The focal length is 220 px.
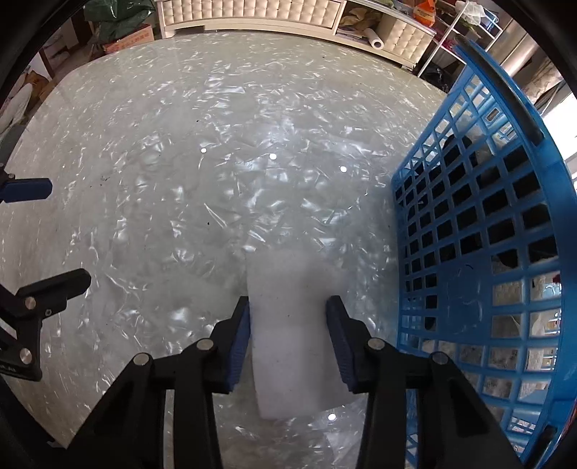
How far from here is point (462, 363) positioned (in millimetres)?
82

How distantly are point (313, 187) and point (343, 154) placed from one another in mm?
54

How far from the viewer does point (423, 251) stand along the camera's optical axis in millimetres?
142

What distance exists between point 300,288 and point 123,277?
14.7 cm

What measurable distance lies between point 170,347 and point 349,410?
0.513 feet

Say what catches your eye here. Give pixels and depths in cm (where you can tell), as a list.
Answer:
- glossy marbled table [216, 180]: 17.6 cm
- white foam block [289, 346]: 12.8 cm
- blue lattice basket [469, 235]

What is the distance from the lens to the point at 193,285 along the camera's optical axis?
0.15 metres

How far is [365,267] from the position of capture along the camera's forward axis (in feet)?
0.58

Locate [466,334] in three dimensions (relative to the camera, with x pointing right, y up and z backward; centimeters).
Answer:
(9.7, -4.8, -8.5)

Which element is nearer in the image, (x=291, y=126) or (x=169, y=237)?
(x=169, y=237)

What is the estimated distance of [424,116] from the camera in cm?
24.3

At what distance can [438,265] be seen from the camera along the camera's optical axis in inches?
4.80

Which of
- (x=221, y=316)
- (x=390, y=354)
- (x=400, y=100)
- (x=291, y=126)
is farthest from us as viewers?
(x=400, y=100)

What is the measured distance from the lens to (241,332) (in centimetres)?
10.1

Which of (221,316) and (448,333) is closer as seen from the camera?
(448,333)

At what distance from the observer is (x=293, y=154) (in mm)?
191

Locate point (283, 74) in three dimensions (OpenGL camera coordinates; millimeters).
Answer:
(-7, 225, -222)

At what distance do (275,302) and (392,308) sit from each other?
10.7 cm
